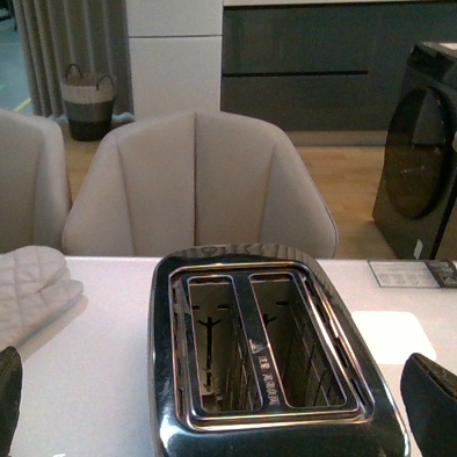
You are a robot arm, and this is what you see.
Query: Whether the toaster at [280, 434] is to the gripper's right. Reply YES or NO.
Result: YES
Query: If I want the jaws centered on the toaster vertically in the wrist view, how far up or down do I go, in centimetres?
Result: down: 15.1 centimetres
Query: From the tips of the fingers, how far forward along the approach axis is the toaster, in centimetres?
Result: 10.7 centimetres
